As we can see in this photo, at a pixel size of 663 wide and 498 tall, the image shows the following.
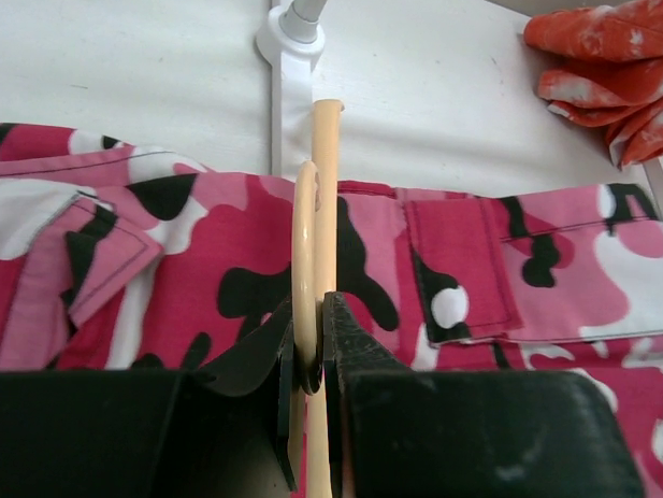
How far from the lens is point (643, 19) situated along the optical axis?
0.42 metres

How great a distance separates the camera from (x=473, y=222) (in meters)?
0.29

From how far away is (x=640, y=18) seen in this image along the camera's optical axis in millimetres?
426

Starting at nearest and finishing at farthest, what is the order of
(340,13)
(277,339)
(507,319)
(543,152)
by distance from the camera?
(277,339) < (507,319) < (340,13) < (543,152)

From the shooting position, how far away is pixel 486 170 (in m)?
0.44

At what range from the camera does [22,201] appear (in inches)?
8.25

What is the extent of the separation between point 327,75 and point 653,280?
0.31 m

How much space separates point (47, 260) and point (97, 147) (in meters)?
0.08

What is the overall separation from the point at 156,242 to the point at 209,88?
175 mm

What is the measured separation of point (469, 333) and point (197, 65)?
30.0 cm

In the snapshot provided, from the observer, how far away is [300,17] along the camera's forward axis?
13.71 inches

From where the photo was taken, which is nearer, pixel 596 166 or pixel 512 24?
pixel 596 166

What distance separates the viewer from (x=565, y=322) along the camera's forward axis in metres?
0.26

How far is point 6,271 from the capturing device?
19.7 centimetres

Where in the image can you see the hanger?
[310,257]

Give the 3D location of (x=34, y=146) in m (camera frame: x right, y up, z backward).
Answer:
(-0.166, 0.057, -0.233)

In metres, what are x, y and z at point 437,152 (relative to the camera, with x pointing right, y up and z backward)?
(0.107, 0.097, -0.422)

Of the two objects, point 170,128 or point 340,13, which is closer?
point 170,128

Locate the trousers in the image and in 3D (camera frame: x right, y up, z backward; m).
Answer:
(189, 257), at (-0.078, -0.005, -0.230)
